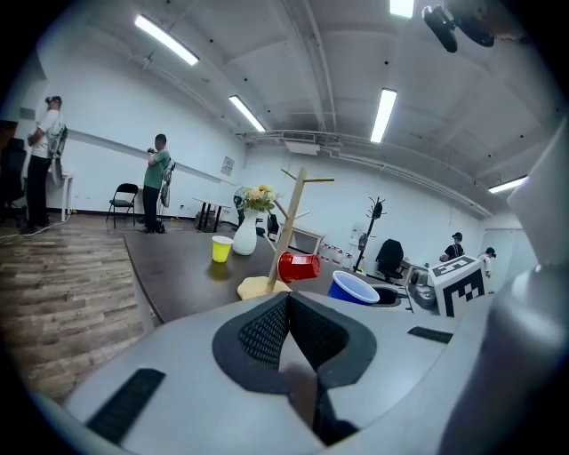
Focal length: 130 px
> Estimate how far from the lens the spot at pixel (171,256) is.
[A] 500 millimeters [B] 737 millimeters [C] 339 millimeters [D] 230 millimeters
C
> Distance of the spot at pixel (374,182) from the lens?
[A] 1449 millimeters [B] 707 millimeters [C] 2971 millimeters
C
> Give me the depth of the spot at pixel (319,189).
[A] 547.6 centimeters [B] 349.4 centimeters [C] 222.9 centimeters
B
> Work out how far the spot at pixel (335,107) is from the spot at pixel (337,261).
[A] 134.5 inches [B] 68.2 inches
A
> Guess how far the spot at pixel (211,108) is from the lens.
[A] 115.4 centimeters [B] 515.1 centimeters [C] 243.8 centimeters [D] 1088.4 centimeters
C
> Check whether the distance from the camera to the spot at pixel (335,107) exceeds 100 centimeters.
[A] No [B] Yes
B
